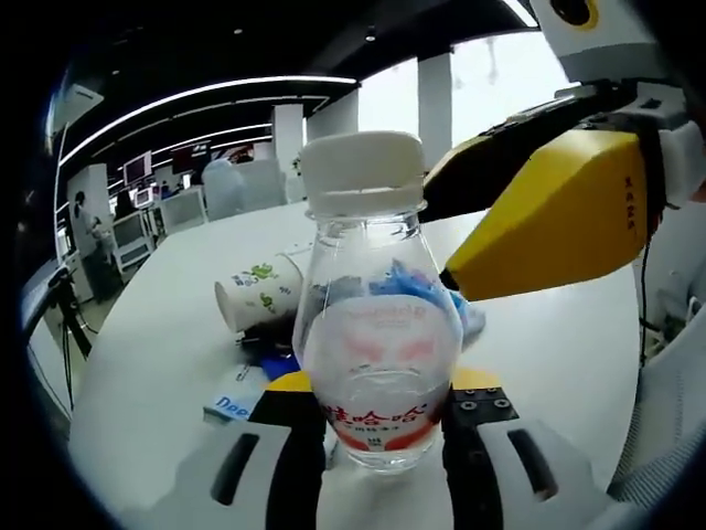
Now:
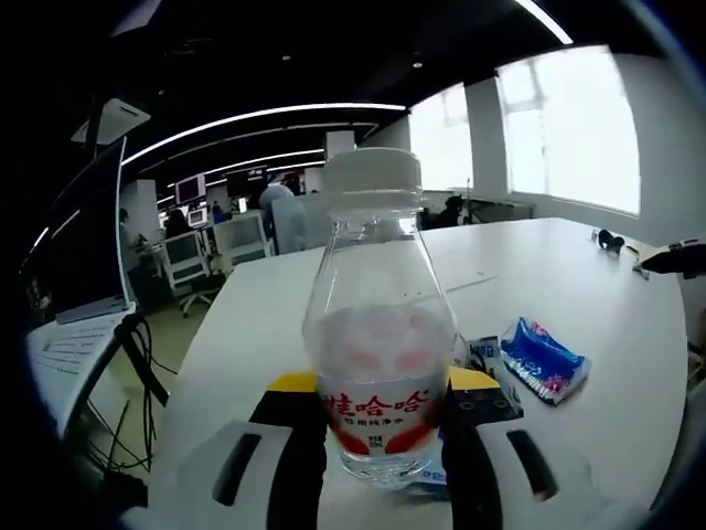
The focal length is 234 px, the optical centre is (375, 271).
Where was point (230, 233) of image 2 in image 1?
[172, 210]
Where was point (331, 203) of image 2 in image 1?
moved
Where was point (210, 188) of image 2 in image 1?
[158, 168]
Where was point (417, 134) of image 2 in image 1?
[364, 106]
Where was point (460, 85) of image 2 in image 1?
[414, 60]
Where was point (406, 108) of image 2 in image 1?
[357, 81]
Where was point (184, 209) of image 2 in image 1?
[133, 191]
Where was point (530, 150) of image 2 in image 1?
[477, 124]
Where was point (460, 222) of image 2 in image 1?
hidden
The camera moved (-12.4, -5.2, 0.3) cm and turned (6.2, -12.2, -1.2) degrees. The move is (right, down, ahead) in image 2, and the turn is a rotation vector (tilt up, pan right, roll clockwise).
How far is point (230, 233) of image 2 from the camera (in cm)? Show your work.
Same point in image 1: (172, 210)
Lens distortion: too large to triangulate
Depth by eye ≈ 207.6 cm
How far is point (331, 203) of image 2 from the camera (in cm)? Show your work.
Same point in image 1: it moved, so can't triangulate
Depth by eye ≈ 6.5 cm
